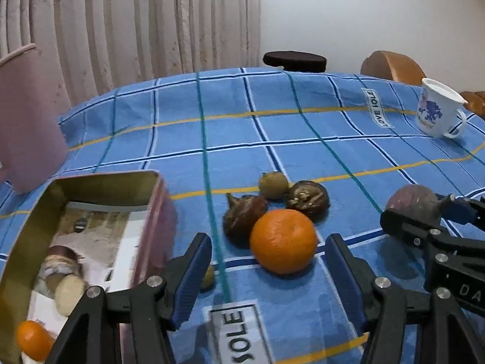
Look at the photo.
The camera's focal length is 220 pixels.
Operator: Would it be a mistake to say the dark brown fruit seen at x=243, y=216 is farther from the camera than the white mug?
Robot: yes
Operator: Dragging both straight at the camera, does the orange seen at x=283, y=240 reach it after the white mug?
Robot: no
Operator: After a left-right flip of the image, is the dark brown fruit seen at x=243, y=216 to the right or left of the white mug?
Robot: right
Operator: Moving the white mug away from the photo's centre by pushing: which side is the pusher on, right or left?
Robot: left
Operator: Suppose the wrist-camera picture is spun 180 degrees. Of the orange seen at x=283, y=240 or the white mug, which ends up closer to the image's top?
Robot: the orange
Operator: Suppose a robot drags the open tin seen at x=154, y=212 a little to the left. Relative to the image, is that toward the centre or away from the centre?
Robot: away from the centre
